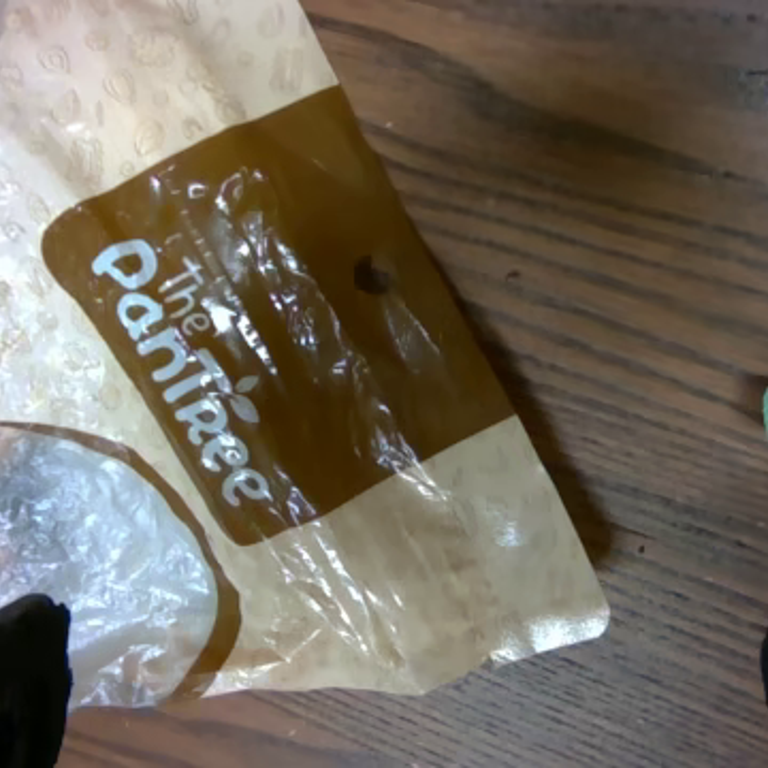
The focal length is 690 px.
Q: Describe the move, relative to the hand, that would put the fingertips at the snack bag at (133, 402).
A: The move that takes the tool tip to the snack bag at (133, 402), in its own frame, is 58 millimetres to the left, 12 millimetres up and 47 millimetres forward.
